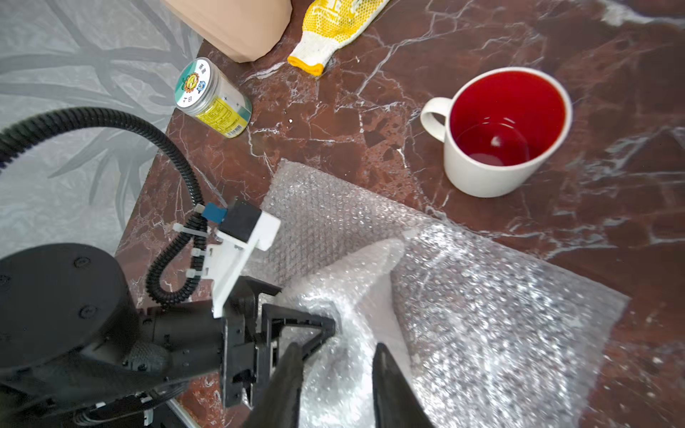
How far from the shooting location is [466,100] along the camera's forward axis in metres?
0.219

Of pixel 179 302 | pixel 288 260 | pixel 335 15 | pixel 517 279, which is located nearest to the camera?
pixel 179 302

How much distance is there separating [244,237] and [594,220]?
31.7 cm

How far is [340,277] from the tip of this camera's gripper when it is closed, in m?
0.134

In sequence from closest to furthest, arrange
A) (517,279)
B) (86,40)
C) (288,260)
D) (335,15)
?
(517,279) < (288,260) < (335,15) < (86,40)

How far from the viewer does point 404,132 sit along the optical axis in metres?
0.308

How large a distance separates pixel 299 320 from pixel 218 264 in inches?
3.31

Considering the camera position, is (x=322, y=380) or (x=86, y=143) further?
(x=86, y=143)

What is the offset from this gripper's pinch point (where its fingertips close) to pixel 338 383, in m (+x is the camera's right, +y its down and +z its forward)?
(0.003, 0.085, 0.113)

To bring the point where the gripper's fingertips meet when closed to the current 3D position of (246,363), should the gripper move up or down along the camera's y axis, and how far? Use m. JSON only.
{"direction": "down", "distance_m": 0.052}

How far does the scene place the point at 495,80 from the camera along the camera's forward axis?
0.675ft

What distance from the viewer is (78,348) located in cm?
11.1

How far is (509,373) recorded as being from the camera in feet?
0.727

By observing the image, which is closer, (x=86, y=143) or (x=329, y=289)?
(x=329, y=289)

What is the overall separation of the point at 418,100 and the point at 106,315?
1.131 ft

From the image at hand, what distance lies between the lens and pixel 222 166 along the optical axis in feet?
1.396

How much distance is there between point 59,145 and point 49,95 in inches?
3.11

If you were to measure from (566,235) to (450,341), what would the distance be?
0.144 meters

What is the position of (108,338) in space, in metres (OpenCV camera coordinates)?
(-0.119, 0.060, 0.127)

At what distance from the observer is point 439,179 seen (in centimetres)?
28.0

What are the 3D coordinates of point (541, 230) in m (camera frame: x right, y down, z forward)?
(0.202, 0.014, 0.234)

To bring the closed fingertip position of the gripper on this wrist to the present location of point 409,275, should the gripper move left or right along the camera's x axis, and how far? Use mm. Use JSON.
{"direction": "right", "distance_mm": 84}

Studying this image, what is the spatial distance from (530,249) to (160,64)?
2.389 feet

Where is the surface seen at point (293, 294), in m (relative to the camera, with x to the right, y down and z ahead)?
(-0.039, 0.071, 0.230)

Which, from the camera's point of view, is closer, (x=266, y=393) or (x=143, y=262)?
(x=266, y=393)

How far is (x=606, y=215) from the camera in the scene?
21.8 cm

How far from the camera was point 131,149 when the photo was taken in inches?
20.72
